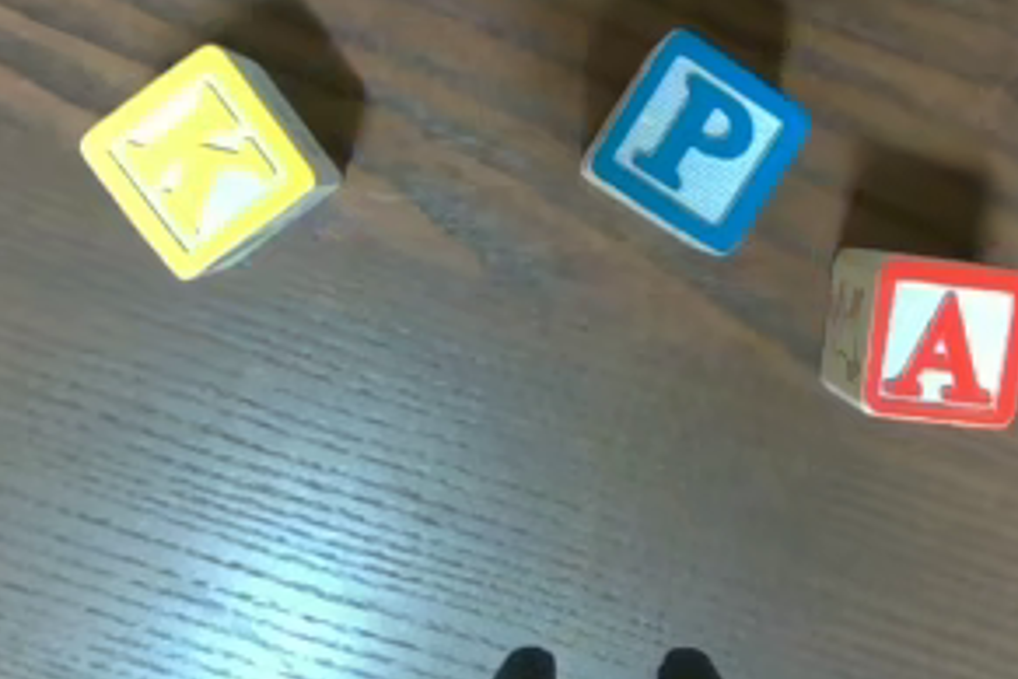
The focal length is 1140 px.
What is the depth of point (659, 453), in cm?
23.7
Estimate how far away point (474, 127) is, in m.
0.227
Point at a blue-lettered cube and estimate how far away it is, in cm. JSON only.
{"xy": [694, 152], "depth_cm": 20.0}
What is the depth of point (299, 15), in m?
0.222
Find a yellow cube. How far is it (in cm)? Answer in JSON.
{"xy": [211, 166], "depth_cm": 19.4}
